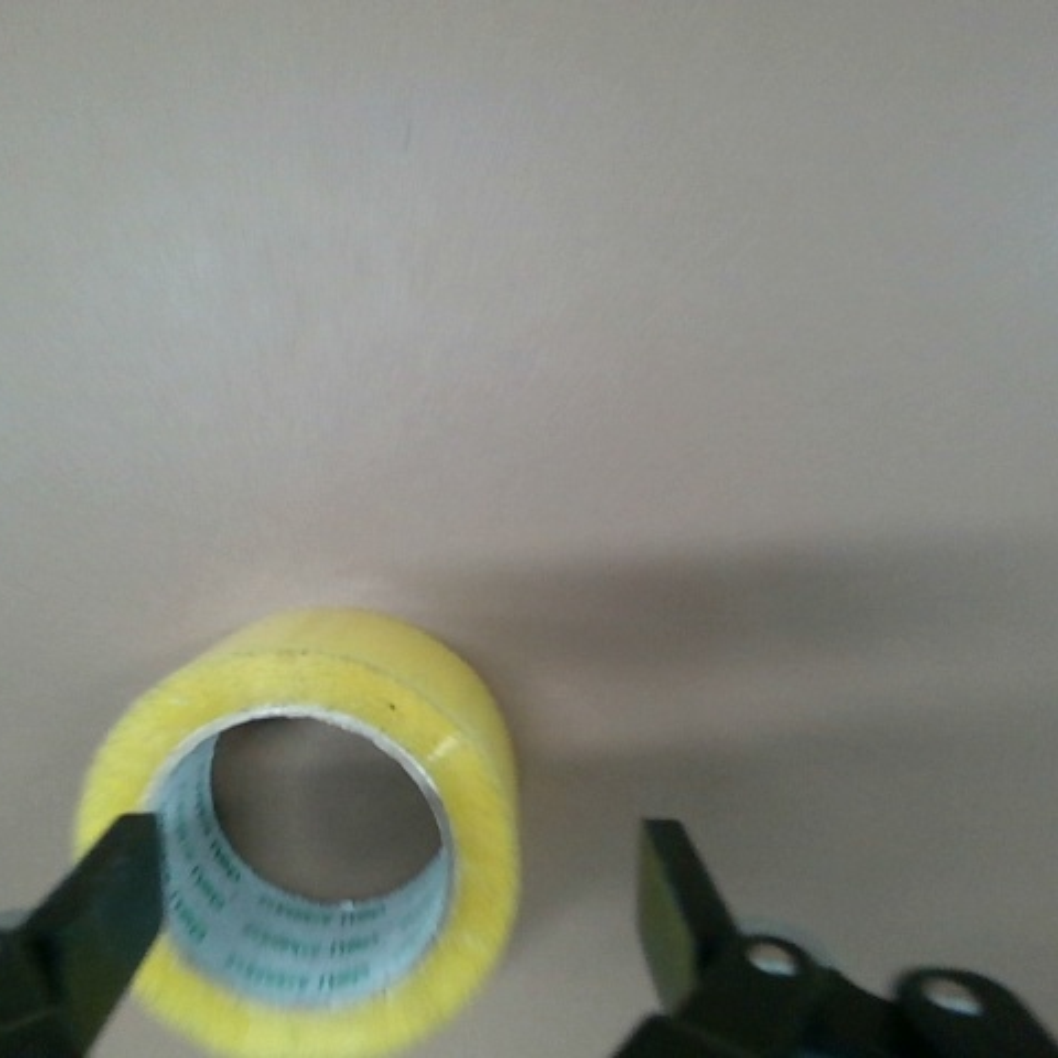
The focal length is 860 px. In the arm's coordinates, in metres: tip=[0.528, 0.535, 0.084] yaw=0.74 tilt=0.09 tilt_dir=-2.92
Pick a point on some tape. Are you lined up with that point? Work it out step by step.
Tape: pixel (446, 741)
Where the gripper would land: (428, 780)
Error right in the image: about 0.005 m
Error up in the image: about 0.009 m
Image right, in the arm's axes = (cos(yaw), sin(yaw)) = (cos(0.74), sin(0.74)) = (0.738, 0.674)
Image up, in the arm's axes = (-sin(yaw), cos(yaw)) = (-0.674, 0.738)
Move = error right * image right + error up * image up = 0.005 * (0.738, 0.674) + 0.009 * (-0.674, 0.738) = (-0.002, 0.010) m
Target = tip + move = (0.528, 0.535) + (-0.002, 0.010) = (0.526, 0.545) m
Length of the move = sqrt((-0.002)^2 + 0.010^2) = 0.010 m
Lined up (within 0.02 m)? 0.010 < 0.02, so yes
